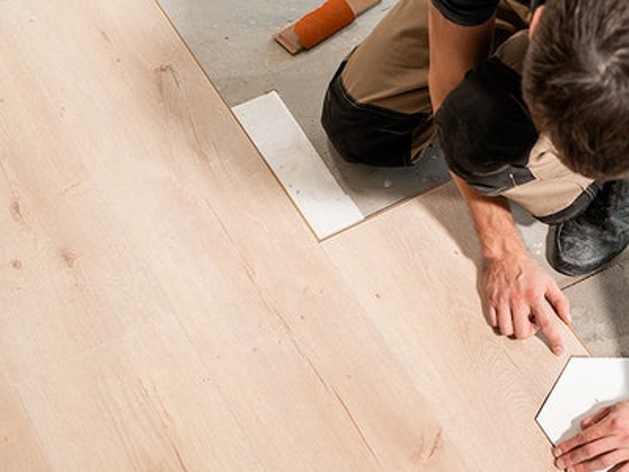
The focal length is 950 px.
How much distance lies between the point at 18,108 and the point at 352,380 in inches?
31.1

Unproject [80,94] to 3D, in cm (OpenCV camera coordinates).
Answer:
(-41, -25, 178)

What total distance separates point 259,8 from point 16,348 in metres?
0.79

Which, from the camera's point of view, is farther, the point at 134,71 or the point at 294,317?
the point at 134,71

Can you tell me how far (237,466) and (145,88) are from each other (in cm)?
73

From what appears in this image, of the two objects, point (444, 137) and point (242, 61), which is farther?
point (242, 61)

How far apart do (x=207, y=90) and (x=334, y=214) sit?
0.36 metres

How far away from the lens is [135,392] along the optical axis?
1486 mm

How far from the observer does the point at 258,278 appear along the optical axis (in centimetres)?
156

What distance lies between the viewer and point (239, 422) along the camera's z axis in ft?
4.74

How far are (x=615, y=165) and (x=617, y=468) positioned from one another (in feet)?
2.25

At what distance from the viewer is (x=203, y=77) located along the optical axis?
1.80m

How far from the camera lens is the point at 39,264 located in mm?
1610

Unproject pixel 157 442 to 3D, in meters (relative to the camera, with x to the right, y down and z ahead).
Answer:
(-0.23, 0.31, 1.44)

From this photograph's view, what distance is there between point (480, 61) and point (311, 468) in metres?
0.63

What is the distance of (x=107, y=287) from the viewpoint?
62.1 inches

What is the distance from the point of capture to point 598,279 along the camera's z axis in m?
1.52

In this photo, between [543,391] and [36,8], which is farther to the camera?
[36,8]

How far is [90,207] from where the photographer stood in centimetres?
166

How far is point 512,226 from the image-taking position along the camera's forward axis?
1.50 metres

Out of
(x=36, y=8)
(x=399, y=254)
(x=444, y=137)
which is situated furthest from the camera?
(x=36, y=8)

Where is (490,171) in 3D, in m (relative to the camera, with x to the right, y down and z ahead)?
(0.25, -0.09, 1.35)

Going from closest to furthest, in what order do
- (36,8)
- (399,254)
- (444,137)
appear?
(444,137) → (399,254) → (36,8)
